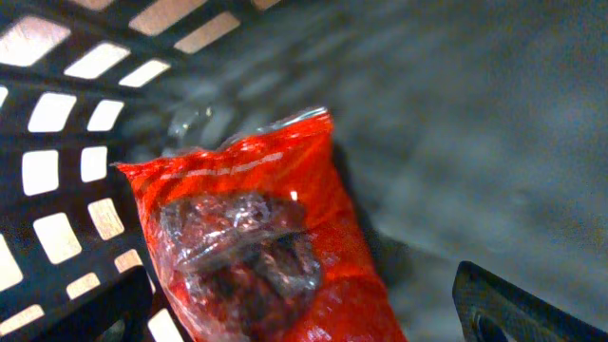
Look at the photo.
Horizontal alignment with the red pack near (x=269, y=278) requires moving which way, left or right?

left

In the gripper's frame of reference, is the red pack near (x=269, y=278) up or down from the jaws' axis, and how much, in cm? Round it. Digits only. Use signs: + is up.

-3

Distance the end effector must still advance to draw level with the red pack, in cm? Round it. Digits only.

3

